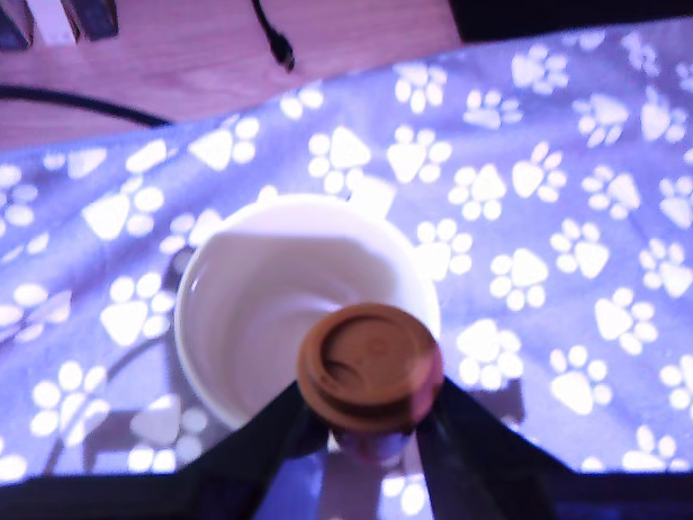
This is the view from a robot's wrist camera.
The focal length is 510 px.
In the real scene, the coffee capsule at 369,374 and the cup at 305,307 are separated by 0.128 m, point to point.
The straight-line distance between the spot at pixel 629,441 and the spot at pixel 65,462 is 0.245 m.
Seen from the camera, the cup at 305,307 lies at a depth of 0.217 m.
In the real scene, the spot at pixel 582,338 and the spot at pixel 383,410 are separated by 0.197 m, point to point.
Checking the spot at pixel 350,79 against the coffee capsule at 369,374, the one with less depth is the coffee capsule at 369,374.
